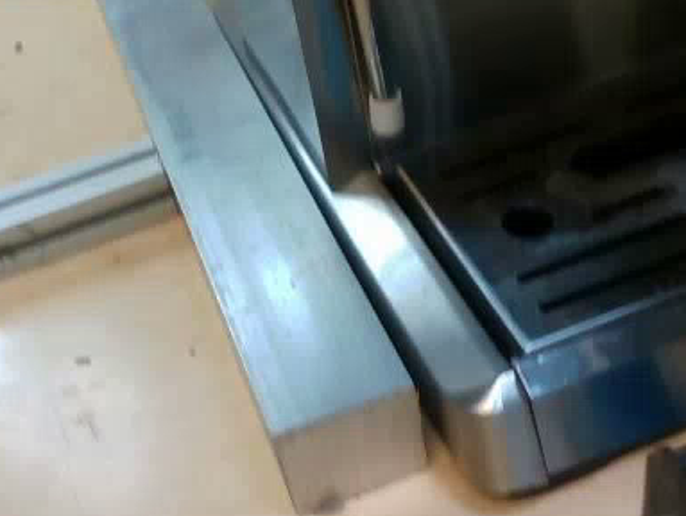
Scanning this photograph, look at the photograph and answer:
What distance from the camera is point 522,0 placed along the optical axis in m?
0.411

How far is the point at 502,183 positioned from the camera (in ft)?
1.357

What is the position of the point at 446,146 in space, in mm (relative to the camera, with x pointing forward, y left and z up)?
(434, -41, 44)

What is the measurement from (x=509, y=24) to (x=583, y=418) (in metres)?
0.152

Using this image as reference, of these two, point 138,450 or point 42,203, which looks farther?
point 42,203

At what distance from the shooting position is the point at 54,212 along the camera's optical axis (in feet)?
1.639

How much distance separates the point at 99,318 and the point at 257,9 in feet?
0.497

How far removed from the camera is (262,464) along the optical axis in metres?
0.409

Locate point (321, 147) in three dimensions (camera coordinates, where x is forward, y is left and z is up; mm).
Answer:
(424, 8, 43)

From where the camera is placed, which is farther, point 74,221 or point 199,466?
point 74,221

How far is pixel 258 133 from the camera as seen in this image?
472 mm

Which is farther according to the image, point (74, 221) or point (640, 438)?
point (74, 221)

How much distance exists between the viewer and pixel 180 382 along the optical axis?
0.447m

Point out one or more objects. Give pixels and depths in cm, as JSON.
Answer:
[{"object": "square aluminium bar", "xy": [278, 309], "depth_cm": 39.4}, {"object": "steel espresso machine", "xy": [493, 414], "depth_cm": 34.8}, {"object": "pale wooden worktop", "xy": [63, 430], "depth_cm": 43.7}]

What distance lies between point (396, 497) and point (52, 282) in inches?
8.15

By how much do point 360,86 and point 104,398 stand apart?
166 mm

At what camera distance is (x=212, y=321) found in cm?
46.9

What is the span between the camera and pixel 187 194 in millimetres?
451
